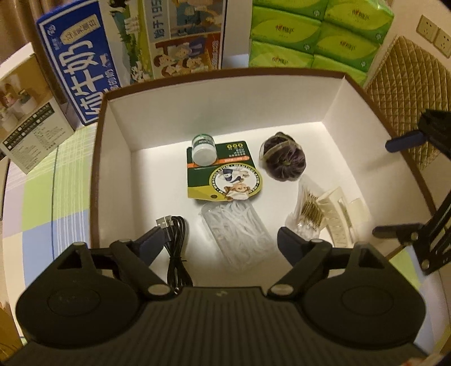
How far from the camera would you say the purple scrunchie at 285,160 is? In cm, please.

Roughly 25.8 cm

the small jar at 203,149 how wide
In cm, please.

Roughly 3.1 cm

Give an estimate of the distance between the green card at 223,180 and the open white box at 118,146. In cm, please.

Roughly 13.6 cm

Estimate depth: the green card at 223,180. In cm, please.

Roughly 25.7 cm

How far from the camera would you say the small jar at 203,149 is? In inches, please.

Roughly 10.3 in

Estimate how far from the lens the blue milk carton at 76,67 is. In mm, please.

Roughly 223 mm

